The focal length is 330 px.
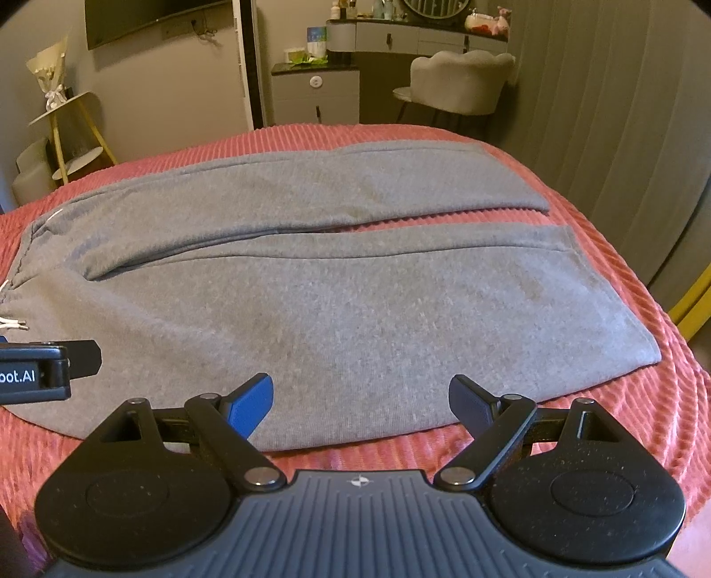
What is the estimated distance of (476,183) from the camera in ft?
1.59

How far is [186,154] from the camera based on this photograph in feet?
1.91

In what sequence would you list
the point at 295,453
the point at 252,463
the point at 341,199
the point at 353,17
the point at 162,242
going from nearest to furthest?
1. the point at 252,463
2. the point at 295,453
3. the point at 162,242
4. the point at 341,199
5. the point at 353,17

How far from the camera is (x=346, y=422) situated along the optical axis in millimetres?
244

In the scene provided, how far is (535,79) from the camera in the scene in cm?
105.2

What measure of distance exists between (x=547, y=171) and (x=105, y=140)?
2474 mm

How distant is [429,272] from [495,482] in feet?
1.04

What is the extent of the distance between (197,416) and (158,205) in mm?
503

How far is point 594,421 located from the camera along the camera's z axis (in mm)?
72

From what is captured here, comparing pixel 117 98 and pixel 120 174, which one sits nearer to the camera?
pixel 120 174

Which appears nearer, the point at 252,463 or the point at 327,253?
the point at 252,463

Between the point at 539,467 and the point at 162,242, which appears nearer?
the point at 539,467

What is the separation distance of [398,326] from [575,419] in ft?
0.80

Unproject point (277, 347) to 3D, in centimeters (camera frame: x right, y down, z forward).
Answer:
(-7.5, 4.1, 29.4)

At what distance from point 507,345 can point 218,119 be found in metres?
1.99

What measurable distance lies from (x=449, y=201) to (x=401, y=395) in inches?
11.70

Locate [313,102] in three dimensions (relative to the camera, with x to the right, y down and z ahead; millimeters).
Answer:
(-212, -893, 1284)

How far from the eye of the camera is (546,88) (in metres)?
1.01

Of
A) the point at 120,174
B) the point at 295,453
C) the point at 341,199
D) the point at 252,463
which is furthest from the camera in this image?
the point at 120,174

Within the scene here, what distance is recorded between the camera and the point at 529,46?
99.7 centimetres

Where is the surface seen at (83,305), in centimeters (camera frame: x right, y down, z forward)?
(-33.6, 0.3, 30.0)

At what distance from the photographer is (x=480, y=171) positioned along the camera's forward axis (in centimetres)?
51.6

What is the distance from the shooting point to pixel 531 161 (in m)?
1.25
